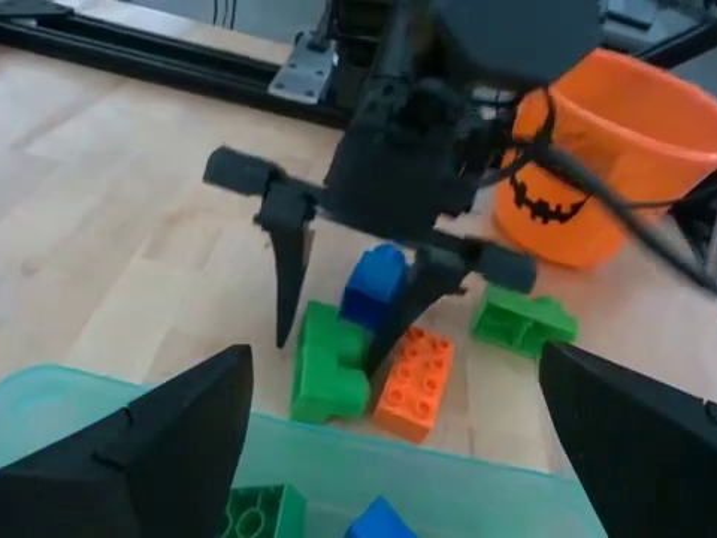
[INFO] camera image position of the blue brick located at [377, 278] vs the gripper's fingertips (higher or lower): higher
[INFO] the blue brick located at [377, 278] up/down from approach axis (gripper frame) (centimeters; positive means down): 4.3
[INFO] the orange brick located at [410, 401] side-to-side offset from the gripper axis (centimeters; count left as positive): -2.3
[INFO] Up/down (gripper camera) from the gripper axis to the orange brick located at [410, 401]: down
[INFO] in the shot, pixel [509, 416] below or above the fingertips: below
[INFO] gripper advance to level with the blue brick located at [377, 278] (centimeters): 16.8
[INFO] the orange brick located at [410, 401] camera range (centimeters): 26.6
